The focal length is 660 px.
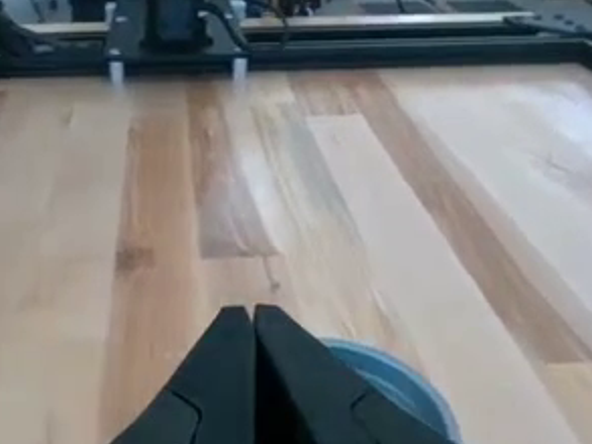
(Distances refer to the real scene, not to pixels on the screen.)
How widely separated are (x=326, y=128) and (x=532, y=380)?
0.859 feet

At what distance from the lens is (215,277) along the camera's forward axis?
0.328 meters

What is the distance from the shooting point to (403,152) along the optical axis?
47.0cm

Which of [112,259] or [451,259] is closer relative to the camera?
[112,259]

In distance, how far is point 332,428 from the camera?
6.6 centimetres

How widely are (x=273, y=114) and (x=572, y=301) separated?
264mm

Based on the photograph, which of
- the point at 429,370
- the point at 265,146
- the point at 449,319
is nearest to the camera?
the point at 429,370

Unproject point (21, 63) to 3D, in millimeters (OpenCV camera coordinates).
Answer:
(-250, -145, 560)

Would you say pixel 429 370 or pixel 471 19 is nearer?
pixel 429 370

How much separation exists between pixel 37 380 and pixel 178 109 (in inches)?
12.03

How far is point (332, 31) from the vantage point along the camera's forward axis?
659mm

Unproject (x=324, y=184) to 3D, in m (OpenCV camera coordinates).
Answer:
(0.016, -0.023, 0.422)

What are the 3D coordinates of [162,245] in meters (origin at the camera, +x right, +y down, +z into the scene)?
(-0.073, 0.013, 0.349)

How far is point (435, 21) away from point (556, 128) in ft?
0.768

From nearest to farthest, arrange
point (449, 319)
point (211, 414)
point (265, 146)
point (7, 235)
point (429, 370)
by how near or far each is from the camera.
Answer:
point (211, 414) → point (429, 370) → point (449, 319) → point (7, 235) → point (265, 146)

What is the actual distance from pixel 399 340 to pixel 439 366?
2.1 centimetres

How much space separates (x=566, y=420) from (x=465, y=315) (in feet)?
0.212

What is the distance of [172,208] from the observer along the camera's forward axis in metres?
0.382

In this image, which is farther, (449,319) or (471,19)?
(471,19)

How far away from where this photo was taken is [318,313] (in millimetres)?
310

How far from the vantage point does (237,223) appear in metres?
0.373

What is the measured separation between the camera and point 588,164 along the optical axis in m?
0.469

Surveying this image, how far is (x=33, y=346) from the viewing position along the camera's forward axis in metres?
0.271
